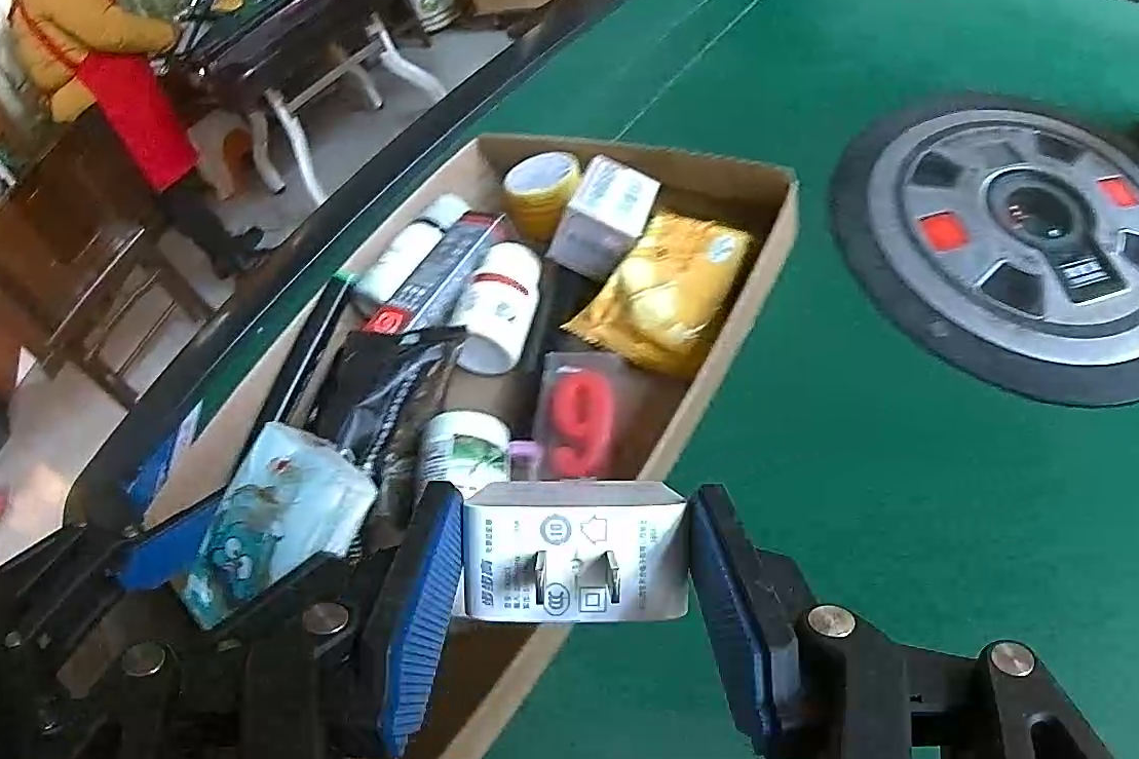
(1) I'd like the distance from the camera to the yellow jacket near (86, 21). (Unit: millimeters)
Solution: It's 1108mm away.
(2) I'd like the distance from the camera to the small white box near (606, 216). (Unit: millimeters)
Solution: It's 272mm away.
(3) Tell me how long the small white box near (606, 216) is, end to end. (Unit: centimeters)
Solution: My estimate is 5.6cm.
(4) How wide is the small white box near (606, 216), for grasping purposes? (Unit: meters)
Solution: Approximately 0.034m.
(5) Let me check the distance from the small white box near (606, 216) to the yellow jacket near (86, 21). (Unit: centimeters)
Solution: Just about 167.7cm.
